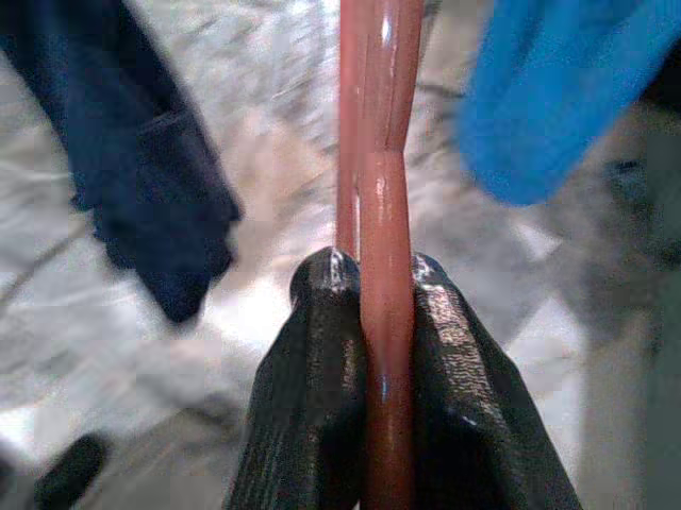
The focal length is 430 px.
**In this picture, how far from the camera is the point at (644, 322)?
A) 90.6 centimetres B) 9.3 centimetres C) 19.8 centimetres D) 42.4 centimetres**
A)

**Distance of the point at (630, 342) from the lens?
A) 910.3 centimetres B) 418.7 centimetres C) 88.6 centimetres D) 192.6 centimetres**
C)

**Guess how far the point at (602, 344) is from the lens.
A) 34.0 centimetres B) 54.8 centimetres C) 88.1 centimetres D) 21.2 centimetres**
C)

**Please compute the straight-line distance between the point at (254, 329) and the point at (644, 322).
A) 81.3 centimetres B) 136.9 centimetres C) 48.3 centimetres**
A)

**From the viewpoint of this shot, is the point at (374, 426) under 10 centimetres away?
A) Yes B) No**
A)

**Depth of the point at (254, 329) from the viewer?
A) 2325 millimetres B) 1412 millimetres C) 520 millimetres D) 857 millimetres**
D)

